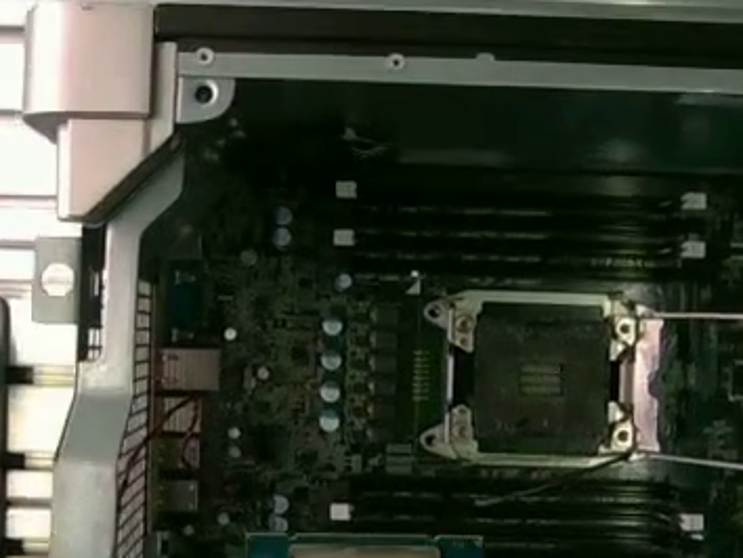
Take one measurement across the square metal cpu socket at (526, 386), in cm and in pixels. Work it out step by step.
Physical size ≈ 7.5 cm
Edge pixels: (526, 292), (526, 464)
Size in the image = 464 - 292 = 172 px
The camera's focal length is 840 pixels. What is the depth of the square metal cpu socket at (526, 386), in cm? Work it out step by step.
Distance from the camera = focal length × physical size / size in the image = 840 × 7.5 / 172 = 36.6 cm
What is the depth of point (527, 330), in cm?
36.2
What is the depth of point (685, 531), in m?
0.347
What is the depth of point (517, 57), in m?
0.216
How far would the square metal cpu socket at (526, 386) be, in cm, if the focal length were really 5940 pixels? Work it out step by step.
Distance from the camera = focal length × physical size / size in the image = 5940 × 7.5 / 172 = 259.0 cm
